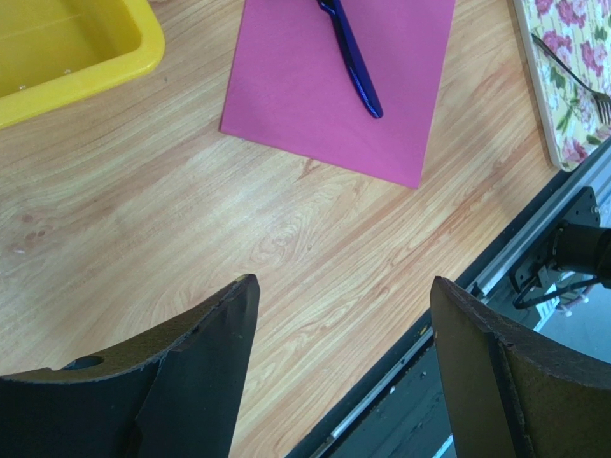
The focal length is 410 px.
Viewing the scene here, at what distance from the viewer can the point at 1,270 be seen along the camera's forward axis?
264 mm

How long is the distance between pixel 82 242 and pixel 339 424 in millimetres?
280

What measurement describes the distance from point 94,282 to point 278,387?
172 millimetres

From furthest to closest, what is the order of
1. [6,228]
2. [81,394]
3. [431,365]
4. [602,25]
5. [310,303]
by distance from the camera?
1. [602,25]
2. [431,365]
3. [310,303]
4. [6,228]
5. [81,394]

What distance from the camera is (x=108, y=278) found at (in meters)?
0.291

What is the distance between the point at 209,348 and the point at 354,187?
290mm

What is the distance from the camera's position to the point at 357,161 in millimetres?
369

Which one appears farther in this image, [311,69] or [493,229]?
[493,229]

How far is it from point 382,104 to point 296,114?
8.8 centimetres

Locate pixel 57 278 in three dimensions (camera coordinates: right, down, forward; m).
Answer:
(-0.156, 0.031, 0.277)

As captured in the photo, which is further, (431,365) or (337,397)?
(431,365)

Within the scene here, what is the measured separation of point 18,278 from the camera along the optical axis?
0.268 meters

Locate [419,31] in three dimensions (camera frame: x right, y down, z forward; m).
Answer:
(0.108, -0.188, 0.384)

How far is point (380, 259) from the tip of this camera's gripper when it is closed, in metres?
0.254

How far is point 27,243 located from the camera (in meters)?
0.268

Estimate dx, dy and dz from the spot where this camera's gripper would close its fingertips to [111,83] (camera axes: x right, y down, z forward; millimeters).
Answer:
(-113, -96, 75)

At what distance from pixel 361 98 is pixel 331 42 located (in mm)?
52

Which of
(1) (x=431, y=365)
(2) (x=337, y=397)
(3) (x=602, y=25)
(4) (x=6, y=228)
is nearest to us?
(4) (x=6, y=228)

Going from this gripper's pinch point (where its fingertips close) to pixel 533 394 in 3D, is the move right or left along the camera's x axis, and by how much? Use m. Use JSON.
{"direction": "right", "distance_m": 0.024}

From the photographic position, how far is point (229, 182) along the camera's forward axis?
0.320m

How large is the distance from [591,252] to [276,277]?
0.387 m

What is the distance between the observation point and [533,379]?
65 mm

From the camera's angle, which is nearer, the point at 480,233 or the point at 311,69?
the point at 311,69

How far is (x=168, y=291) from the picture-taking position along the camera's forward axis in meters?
0.309

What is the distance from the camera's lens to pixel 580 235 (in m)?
0.481

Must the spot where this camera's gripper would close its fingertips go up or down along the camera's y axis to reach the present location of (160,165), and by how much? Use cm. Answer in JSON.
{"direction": "up", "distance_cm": 6.4}

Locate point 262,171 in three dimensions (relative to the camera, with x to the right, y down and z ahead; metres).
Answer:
(-0.033, -0.045, 0.330)
